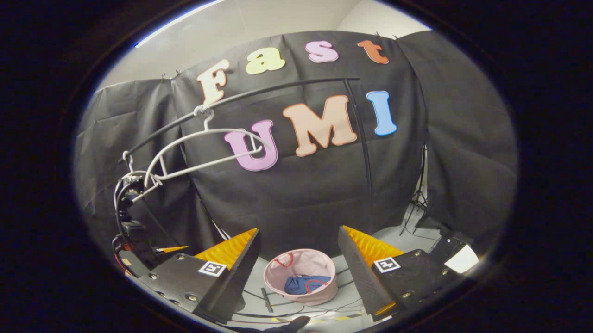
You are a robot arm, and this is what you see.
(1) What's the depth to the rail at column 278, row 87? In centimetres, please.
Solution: About 35.5 cm.
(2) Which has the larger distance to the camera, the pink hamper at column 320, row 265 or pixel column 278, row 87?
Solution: The pink hamper at column 320, row 265.
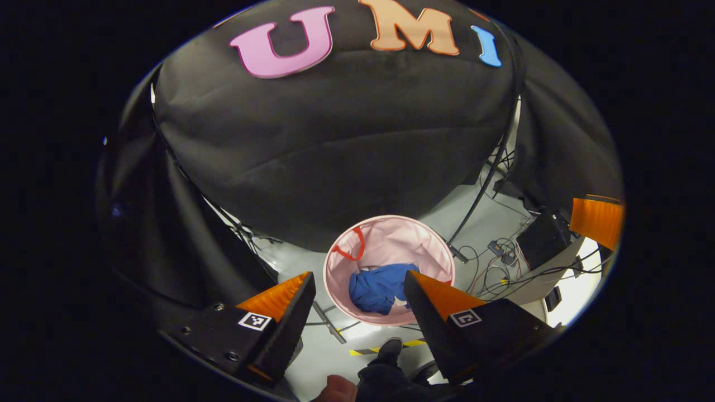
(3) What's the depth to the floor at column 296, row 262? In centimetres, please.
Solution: About 91.9 cm.
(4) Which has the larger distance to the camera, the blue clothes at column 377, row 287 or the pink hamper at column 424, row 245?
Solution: The blue clothes.
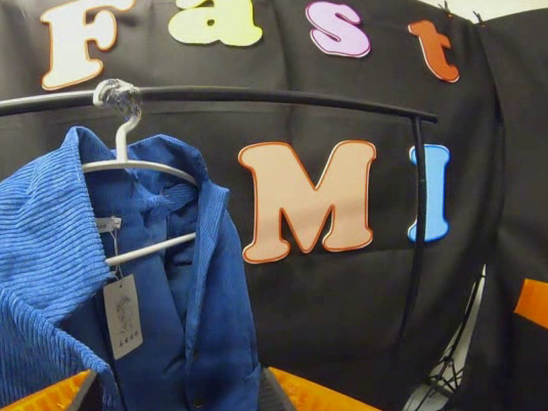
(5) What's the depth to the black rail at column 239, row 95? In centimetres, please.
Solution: About 33.5 cm.
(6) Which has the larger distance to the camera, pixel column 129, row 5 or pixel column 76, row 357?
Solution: Pixel column 129, row 5.
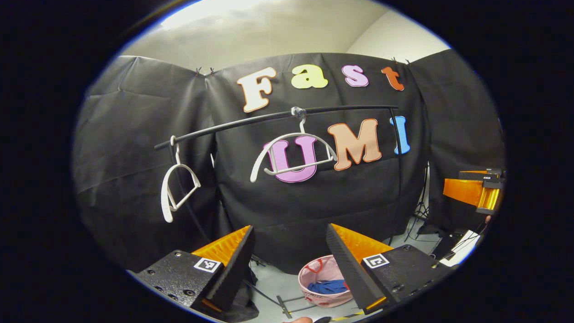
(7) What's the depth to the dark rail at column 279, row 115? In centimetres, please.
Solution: About 39.0 cm.
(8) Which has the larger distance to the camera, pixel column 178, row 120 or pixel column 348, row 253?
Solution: Pixel column 178, row 120.
